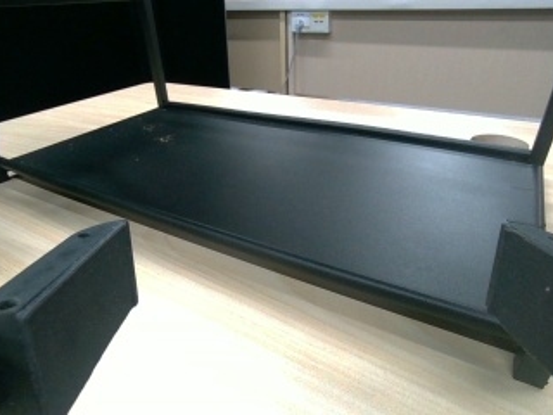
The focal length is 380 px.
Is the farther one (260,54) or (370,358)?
(260,54)

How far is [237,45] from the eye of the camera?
162.5 cm

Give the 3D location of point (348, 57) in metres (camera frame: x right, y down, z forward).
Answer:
(0.279, -0.583, 1.464)

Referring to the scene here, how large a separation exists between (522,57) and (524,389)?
133.4 centimetres

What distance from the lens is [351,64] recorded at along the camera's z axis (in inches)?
57.91

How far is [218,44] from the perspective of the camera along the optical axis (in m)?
1.425

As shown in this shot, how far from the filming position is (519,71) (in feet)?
3.938

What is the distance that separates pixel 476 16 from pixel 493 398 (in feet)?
4.518

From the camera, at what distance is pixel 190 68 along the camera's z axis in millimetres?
1398

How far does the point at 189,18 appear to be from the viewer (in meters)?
1.324

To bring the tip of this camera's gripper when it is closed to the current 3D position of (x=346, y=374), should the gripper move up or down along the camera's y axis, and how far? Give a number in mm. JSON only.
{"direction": "down", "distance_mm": 71}

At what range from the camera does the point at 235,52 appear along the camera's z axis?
164.3 cm

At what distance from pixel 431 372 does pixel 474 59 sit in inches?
53.37

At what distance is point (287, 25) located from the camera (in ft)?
4.917

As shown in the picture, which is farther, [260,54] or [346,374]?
[260,54]

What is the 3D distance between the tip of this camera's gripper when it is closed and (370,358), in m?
0.104

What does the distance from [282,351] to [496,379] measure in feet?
0.324

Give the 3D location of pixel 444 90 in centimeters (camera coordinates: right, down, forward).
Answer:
(60.1, -41.7, 134.0)

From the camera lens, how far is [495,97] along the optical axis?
1.266 meters

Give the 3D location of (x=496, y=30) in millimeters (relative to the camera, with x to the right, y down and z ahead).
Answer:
(700, -564, 1190)

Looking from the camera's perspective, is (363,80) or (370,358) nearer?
(370,358)

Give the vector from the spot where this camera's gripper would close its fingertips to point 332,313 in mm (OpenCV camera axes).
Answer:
(23, 52, 95)

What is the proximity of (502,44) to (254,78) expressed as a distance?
3.069 ft
